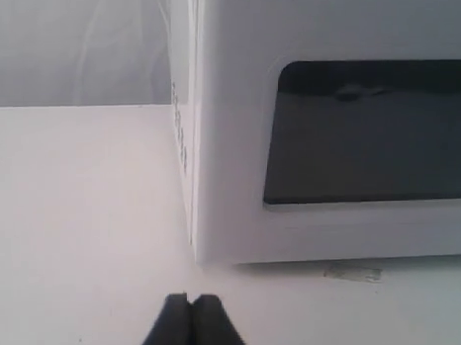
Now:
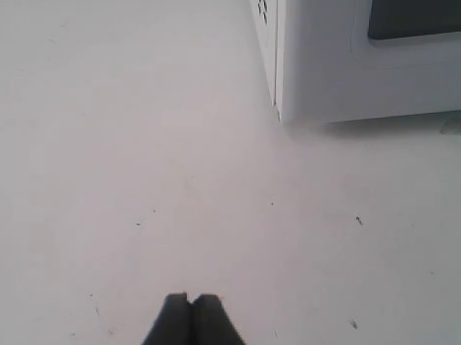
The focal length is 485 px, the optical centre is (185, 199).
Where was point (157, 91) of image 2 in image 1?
[90, 217]
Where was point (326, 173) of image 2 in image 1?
[231, 308]
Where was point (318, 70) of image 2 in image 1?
[225, 224]
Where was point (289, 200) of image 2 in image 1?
hidden
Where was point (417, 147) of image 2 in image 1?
[305, 288]
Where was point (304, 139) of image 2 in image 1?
[214, 274]
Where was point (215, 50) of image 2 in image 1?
[144, 180]
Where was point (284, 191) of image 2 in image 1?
hidden
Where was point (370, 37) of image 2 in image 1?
[265, 201]
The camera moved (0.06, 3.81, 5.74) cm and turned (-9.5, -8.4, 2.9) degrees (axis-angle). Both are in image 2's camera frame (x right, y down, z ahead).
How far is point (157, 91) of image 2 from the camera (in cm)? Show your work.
Match in image 1: (90, 217)
Lens distortion: small
Without the rotation = (90, 217) rotated by (9.5, 8.4, -2.9) degrees = (161, 139)
Disparity in y = 139 − 91 = 48 px
Pixels from centre = 139 − 199 = -60 px
Depth = (focal length × move down − pixels from centre × move ahead) / disparity = (485 × 3.81 − (-60) × 5.74) / 48 = (1847.85 − (-344.4)) / 48 = 2192.25 / 48 = 45.7 cm
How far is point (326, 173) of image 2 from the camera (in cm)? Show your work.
Match in image 1: (231, 308)
Lens distortion: small
Without the rotation = (231, 308) rotated by (9.5, 8.4, -2.9) degrees = (306, 223)
Disparity in y = 223 − 173 = 50 px
Pixels from centre = 223 − 199 = 24 px
Depth = (focal length × move down − pixels from centre × move ahead) / disparity = (485 × 3.81 − 24 × 5.74) / 50 = (1847.85 − 137.76) / 50 = 1710.09 / 50 = 34.2 cm
